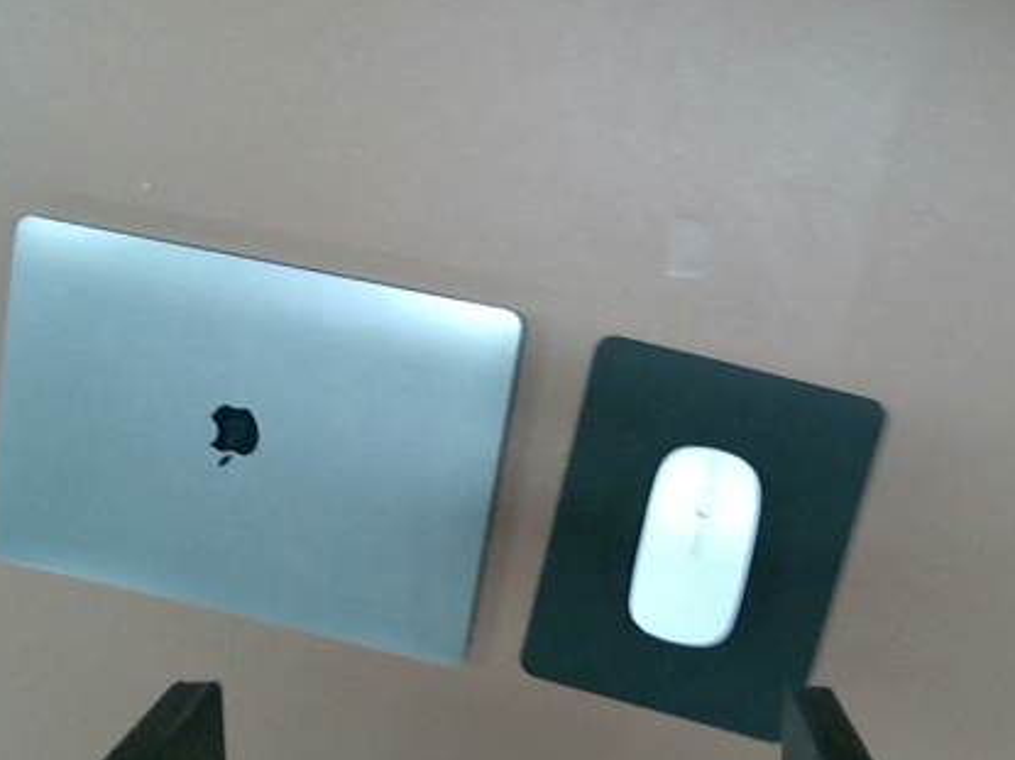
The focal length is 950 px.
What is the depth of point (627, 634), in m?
0.549
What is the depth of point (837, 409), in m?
0.516
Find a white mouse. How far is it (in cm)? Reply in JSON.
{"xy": [698, 543], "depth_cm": 53.3}
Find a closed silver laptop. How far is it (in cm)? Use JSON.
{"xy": [250, 460], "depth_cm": 55.0}
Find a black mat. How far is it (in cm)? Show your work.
Position in the image: (605, 460)
Edge pixels: (652, 708), (745, 368)
Size in pixels = sqrt((745 - 652)^2 + (708 - 368)^2) = 352 px
True size ≈ 20.7 cm
Depth = focal length * true size / size in pixels = 950 * 20.7 / 352 = 55.9 cm
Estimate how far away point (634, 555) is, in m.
0.542
